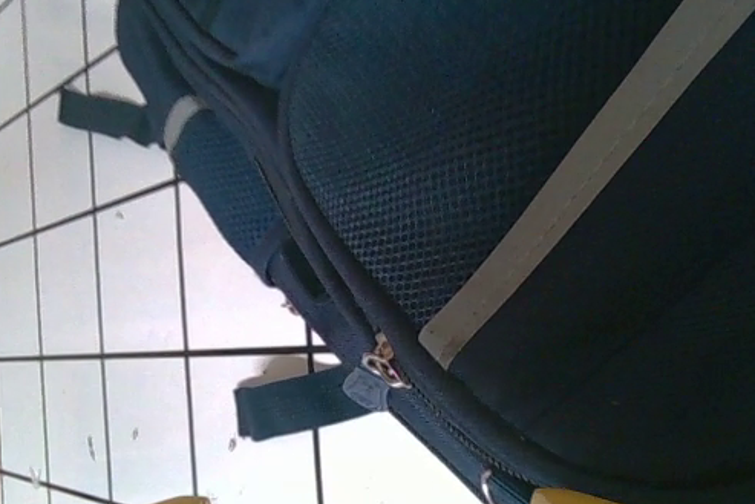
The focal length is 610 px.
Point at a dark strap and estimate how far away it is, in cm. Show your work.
Pixel: (103, 114)
Edge pixels: (104, 133), (113, 98)
Apparent span = √((113 − 104)² + (133 − 98)²) = 36 px
Actual span ≈ 2.4 cm
Distance from the camera = focal length × actual span ÷ apparent span = 610 × 2.4 ÷ 36 = 40.7 cm
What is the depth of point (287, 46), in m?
0.186
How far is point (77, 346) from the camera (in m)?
0.436
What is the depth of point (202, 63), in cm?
22.2
